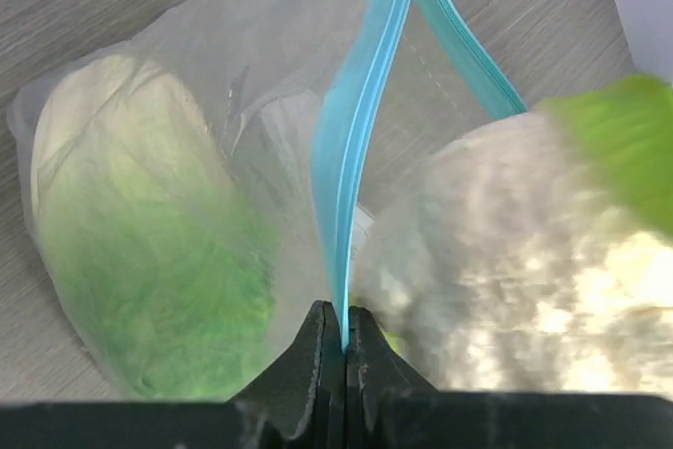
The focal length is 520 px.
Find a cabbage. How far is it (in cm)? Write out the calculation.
Position in the image: (157, 250)
Endpoints: (57, 291), (234, 184)
Apparent size = √((234 − 57)² + (291 − 184)²) = 207 px
Physical size ≈ 11.9 cm
Depth = focal length × physical size / apparent size = 520 × 11.9 / 207 = 29.9 cm
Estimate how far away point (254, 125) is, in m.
0.336
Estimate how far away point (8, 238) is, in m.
0.289
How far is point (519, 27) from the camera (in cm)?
50.1
